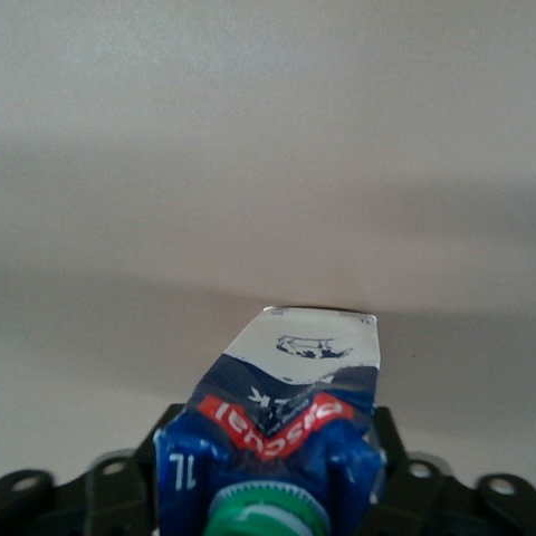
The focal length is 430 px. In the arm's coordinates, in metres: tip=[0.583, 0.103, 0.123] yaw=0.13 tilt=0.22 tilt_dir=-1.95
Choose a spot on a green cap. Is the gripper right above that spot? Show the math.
Green cap: pixel (255, 507)
Where the gripper would land: (286, 410)
Offset right in the image ~ 0.000 m
Offset up in the image ~ 0.005 m, ignoring height (the point only appears below the landing spot because of the viewpoint)
Image right, in the arm's axes = (cos(yaw), sin(yaw)) = (cos(0.13), sin(0.13)) = (0.992, 0.130)
Image up, in the arm's axes = (-sin(yaw), cos(yaw)) = (-0.130, 0.992)
Move = offset right * image right + offset up * image up = 0.000 * (0.992, 0.130) + 0.005 * (-0.130, 0.992) = (-0.001, 0.005) m
New position = tip + move = (0.583, 0.103) + (-0.001, 0.005) = (0.582, 0.108) m
Length of the move = sqrt((-0.001)**2 + 0.005**2) = 0.005 m
Lined up (within 0.02 m)? 0.005 < 0.02, so yes
